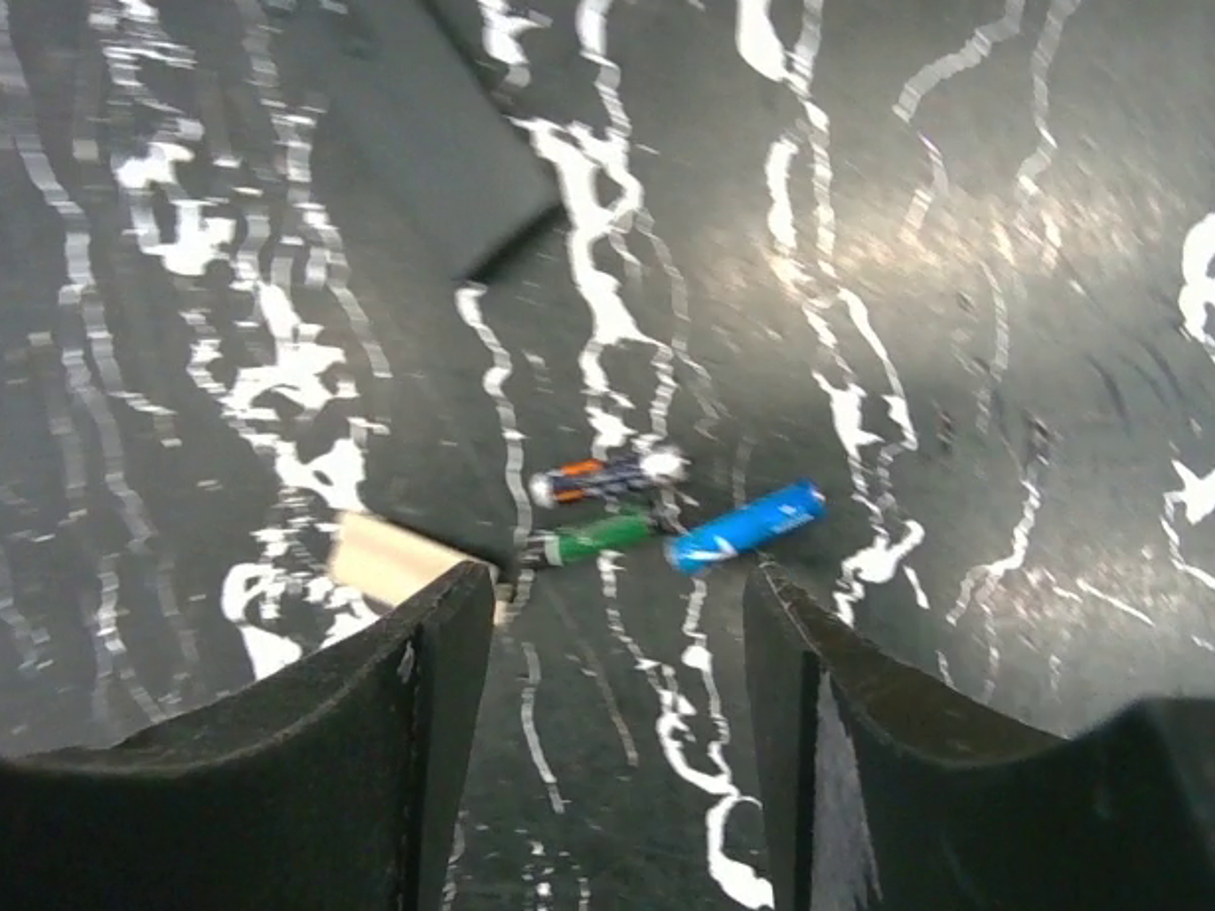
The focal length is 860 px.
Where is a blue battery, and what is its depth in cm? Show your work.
Location: (793, 504)
Edges: (672, 563), (820, 493)
Apparent span = sqrt((820 - 672)^2 + (563 - 493)^2) = 164 px
Physical span ≈ 4.3 cm
Distance = focal length * physical span / apparent span = 860 * 4.3 / 164 = 22.5 cm
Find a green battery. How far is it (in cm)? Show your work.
Location: (571, 544)
Edges: (522, 555), (673, 522)
Apparent span = sqrt((673 - 522)^2 + (555 - 522)^2) = 155 px
Physical span ≈ 4.6 cm
Distance = focal length * physical span / apparent span = 860 * 4.6 / 155 = 25.5 cm
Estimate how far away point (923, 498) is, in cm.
22.4
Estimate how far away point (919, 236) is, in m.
0.215
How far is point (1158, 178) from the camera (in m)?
0.201
